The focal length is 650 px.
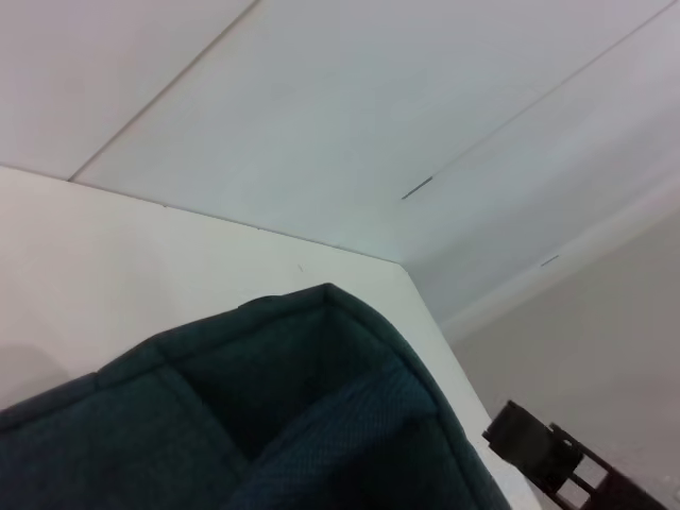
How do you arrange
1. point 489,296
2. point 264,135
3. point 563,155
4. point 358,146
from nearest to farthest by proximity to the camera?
1. point 264,135
2. point 358,146
3. point 563,155
4. point 489,296

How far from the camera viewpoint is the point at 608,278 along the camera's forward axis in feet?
4.839

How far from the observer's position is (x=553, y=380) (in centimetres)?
150.3

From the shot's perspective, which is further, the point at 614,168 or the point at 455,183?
the point at 614,168

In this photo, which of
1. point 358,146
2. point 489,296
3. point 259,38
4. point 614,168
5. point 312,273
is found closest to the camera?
point 259,38

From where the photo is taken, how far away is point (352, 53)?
457mm

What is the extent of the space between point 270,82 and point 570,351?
124.8cm

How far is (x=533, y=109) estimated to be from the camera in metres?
0.663

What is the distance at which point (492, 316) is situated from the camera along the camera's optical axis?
151.6cm

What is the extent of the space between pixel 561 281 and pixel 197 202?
116.0cm

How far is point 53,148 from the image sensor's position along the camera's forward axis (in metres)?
0.414

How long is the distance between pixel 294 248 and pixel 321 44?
28.5 centimetres

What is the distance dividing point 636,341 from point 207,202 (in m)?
1.210

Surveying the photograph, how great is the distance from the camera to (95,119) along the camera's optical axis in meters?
0.407

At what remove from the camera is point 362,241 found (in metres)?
0.794

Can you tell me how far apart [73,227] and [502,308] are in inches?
47.77

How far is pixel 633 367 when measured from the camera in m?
1.448

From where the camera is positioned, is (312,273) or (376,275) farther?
(376,275)

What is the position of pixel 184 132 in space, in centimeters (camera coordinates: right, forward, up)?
(-10.4, 45.6, 8.9)

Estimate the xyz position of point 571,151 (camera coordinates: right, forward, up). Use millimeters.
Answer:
(297, 815, 134)

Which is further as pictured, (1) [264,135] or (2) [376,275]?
(2) [376,275]

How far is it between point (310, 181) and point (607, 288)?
43.13 inches

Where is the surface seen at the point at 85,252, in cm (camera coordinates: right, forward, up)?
(-16.0, 42.1, 0.4)
